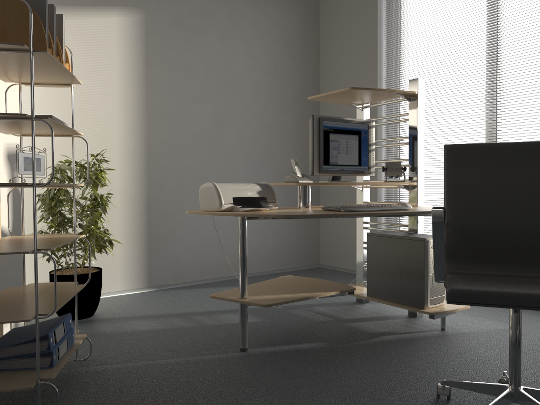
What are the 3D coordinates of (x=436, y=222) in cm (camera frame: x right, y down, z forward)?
(58, 7, 163)

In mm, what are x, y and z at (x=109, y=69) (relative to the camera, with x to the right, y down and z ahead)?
(-1269, -1056, 3708)

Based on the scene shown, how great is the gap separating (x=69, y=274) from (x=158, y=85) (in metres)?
1.74

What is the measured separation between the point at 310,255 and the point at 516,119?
2365 mm

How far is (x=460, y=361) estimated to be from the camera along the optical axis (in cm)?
230

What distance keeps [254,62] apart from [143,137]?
1381mm

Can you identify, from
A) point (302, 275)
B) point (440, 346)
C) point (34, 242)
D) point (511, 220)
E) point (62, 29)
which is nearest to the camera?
point (34, 242)

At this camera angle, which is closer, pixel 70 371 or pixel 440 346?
pixel 70 371

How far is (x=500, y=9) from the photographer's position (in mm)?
3626

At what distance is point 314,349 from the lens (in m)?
2.48

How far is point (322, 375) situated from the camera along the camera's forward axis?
214 cm

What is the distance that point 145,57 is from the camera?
153 inches

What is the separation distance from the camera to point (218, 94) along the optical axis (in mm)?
4295

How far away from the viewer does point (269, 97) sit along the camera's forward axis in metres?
4.64

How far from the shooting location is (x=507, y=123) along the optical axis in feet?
11.8

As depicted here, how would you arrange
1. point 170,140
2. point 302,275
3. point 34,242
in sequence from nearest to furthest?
point 34,242
point 170,140
point 302,275

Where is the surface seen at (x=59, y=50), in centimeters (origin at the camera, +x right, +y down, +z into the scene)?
(-95, -69, 211)

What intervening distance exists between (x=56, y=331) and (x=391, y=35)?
12.3 ft

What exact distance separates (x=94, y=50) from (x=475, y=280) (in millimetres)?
3257

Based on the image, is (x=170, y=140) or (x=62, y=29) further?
(x=170, y=140)

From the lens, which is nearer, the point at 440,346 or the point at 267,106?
the point at 440,346

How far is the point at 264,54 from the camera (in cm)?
459

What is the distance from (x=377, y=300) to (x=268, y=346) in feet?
2.78
